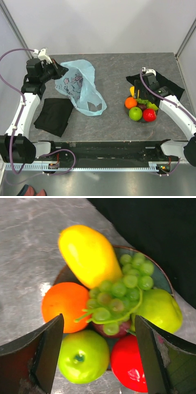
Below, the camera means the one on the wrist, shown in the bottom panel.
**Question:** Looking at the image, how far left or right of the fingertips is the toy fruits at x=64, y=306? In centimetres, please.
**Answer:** 4.5 centimetres left

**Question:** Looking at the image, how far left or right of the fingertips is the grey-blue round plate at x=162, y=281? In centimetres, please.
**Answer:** 10.4 centimetres right

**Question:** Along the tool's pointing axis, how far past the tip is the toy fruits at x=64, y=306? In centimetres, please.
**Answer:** about 4.5 centimetres

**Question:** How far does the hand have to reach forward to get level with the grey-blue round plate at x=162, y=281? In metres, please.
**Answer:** about 0.105 metres

